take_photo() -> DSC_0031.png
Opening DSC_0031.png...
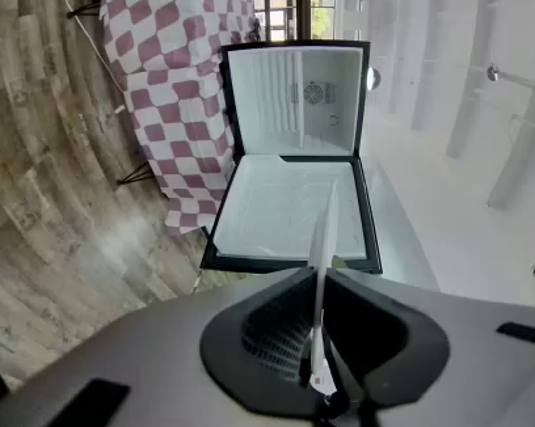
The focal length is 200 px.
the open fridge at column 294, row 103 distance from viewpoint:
29.2 inches.
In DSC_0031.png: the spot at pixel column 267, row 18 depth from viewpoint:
30.6 inches.
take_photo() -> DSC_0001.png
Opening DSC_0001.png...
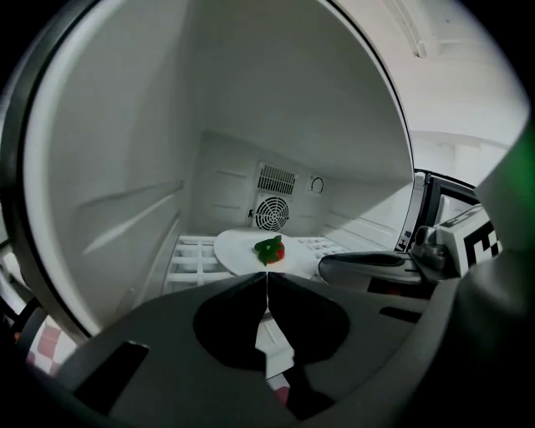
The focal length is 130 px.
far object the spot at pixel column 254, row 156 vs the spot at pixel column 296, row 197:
The spot at pixel column 296, row 197.
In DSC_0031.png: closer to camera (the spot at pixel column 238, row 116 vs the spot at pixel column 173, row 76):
The spot at pixel column 173, row 76.
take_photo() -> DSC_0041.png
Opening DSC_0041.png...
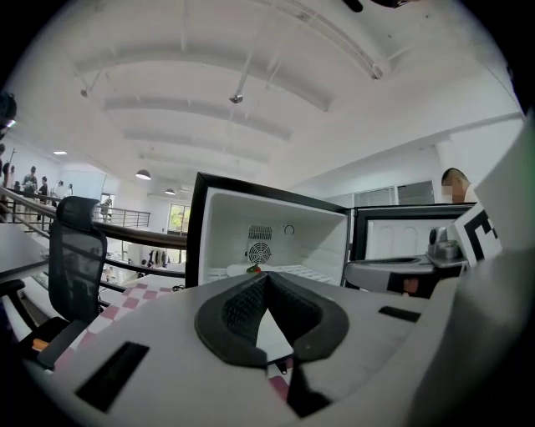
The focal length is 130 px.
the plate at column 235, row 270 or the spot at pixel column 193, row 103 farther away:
The spot at pixel column 193, row 103.
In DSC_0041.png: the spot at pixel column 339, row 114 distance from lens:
71.4 inches.
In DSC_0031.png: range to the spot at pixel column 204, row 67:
18.6 inches.
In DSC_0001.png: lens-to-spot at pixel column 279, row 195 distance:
10.5 inches.
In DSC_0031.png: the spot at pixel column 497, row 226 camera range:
58.4 inches.
